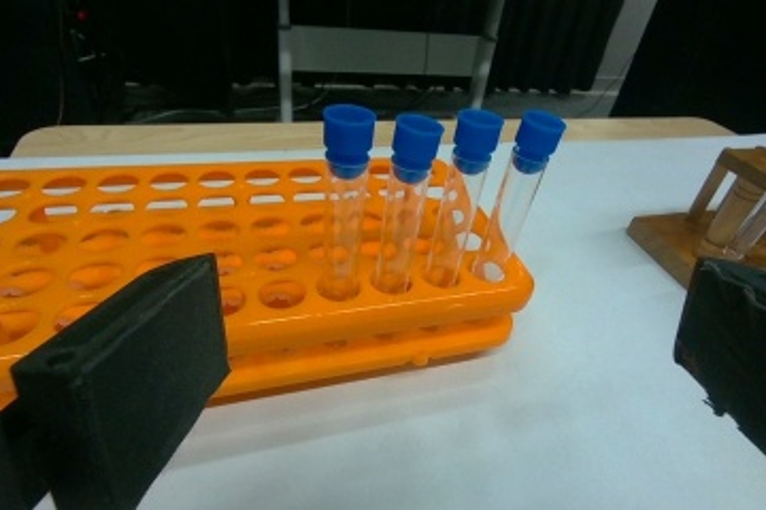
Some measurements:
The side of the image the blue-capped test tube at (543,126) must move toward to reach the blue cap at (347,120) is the left.
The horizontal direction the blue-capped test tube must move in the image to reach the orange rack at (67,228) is left.
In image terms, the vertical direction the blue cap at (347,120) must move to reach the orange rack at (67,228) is down.
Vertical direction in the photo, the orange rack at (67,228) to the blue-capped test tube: up.
